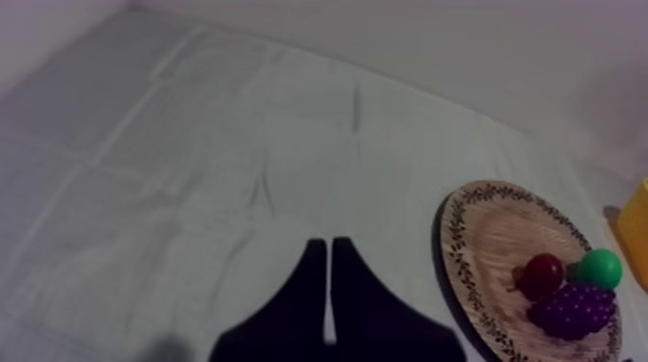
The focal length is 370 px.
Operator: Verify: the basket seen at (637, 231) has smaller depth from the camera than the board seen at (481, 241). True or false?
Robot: false
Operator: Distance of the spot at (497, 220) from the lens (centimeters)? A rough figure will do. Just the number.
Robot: 45
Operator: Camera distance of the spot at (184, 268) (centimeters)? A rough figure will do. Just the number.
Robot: 30
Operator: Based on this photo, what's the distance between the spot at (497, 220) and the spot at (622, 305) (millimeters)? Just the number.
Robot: 261
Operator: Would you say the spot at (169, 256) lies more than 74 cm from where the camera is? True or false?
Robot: false
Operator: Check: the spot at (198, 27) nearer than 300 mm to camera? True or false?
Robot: false
